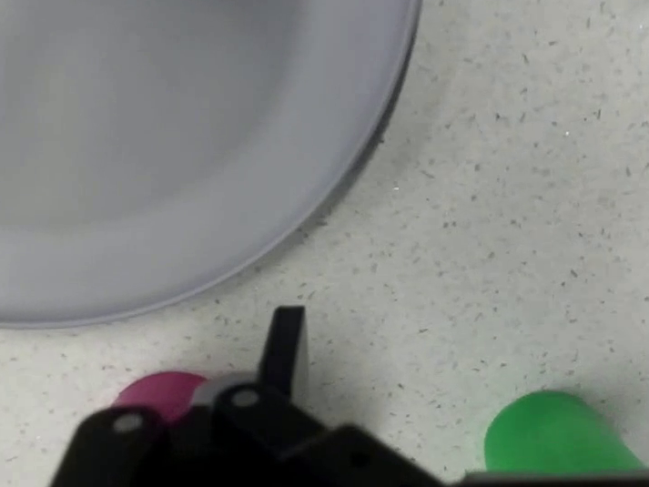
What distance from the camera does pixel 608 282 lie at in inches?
11.26

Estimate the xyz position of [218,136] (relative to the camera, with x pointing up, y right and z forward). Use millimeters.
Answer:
(38, -38, 242)

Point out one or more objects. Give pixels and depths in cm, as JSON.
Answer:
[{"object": "magenta cup", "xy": [163, 392], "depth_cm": 26.9}, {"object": "gray plate", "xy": [90, 162], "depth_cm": 24.2}, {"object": "green cup", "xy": [551, 435], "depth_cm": 28.0}, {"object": "speckled countertop", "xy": [511, 233], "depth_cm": 27.2}]

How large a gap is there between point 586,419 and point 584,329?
0.131 ft

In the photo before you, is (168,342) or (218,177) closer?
(218,177)

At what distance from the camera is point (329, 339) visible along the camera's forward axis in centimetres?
28.5

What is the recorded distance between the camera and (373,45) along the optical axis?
0.742 ft

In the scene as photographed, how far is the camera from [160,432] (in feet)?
0.346

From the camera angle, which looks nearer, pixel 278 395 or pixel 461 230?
pixel 278 395

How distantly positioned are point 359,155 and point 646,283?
0.149 meters

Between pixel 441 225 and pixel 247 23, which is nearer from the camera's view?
pixel 247 23

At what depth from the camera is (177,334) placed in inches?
10.94

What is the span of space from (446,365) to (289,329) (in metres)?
0.169

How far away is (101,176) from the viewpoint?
0.802 feet

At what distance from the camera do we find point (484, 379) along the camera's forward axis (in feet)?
0.988

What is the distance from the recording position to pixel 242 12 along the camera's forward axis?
0.226 meters

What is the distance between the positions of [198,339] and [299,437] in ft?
0.616

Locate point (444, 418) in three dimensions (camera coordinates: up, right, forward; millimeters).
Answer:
(-82, 57, 309)
